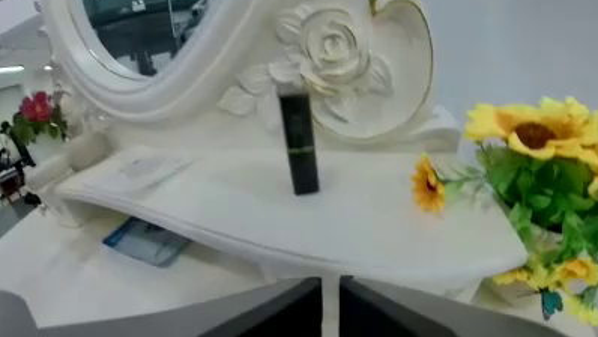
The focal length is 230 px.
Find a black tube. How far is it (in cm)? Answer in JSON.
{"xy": [299, 139], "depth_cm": 14.7}
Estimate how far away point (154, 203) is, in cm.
16.7
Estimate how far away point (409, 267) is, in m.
0.11
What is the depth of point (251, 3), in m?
0.17
